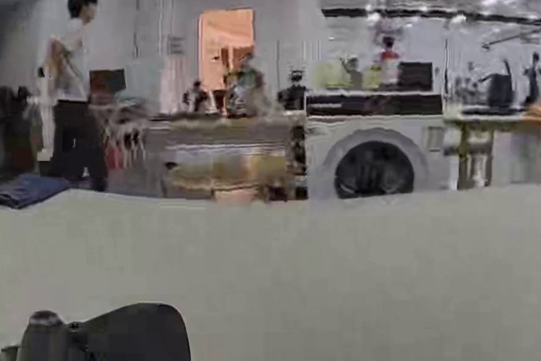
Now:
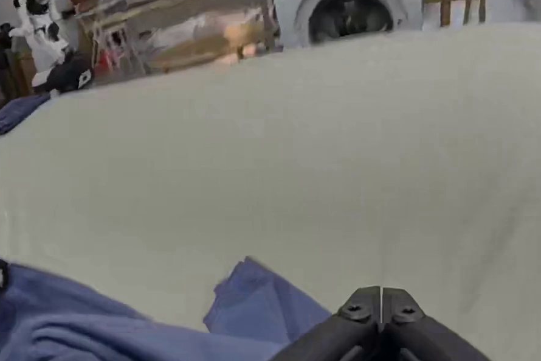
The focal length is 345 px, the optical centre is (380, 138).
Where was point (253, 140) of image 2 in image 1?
[318, 291]
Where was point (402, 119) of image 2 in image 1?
[458, 280]
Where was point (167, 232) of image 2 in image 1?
out of view
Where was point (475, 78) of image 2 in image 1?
[513, 241]
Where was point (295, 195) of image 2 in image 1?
[376, 349]
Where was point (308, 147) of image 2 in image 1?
[377, 304]
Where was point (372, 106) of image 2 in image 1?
[427, 267]
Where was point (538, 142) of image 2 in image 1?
out of view
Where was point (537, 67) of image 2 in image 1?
out of view
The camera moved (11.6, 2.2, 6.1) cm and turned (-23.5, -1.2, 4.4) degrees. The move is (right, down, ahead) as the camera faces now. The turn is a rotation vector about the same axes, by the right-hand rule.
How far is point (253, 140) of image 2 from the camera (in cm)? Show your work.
Same point in image 1: (318, 291)
Lens distortion: too large to triangulate
Depth by eye ≈ 49.9 cm
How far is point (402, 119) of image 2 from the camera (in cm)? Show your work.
Same point in image 1: (458, 280)
Lens distortion: too large to triangulate
Depth by eye ≈ 51.2 cm
